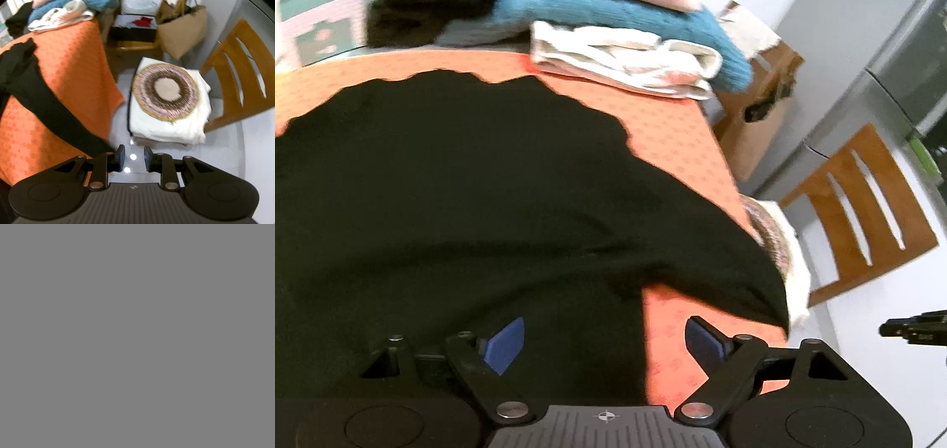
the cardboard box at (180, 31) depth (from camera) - 53.6 centimetres
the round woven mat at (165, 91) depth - 62.4 centimetres
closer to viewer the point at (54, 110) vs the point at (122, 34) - The point at (54, 110)
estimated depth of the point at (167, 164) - 7.8 centimetres
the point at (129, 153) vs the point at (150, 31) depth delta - 21.7 centimetres
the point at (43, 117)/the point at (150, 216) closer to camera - The point at (150, 216)
